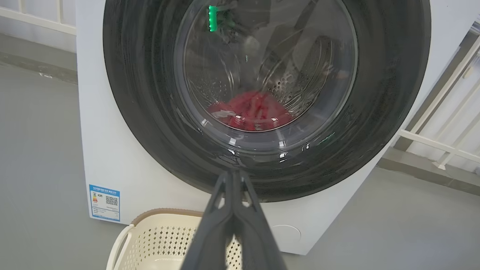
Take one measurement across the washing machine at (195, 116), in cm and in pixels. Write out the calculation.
Real size: about 53.3 cm
Endpoints: (80, 116), (408, 116)
Apparent size = 408 - 80 = 328 px
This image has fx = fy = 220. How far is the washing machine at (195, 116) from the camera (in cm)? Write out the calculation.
Depth = focal length * real size / apparent size = 220 * 53.3 / 328 = 35.8 cm
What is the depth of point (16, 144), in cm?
64.3
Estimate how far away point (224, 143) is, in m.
0.42
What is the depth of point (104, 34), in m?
0.30
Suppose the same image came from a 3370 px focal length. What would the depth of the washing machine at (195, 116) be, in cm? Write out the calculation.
Depth = focal length * real size / apparent size = 3370 * 53.3 / 328 = 547.6 cm
